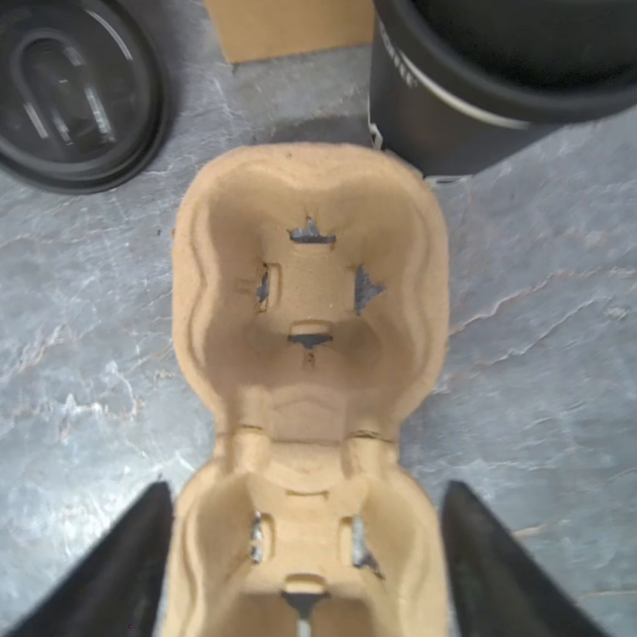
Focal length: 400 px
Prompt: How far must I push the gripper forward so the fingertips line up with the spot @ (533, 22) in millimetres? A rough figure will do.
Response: 36 mm

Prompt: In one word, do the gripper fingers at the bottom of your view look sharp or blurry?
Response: Blurry

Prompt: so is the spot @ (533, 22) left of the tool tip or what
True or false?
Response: false

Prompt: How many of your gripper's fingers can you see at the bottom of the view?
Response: Two fingers

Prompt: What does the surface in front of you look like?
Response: It is a grey, marble-like surface with pale and brownish veins.

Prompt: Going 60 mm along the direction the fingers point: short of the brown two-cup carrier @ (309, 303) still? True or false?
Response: true

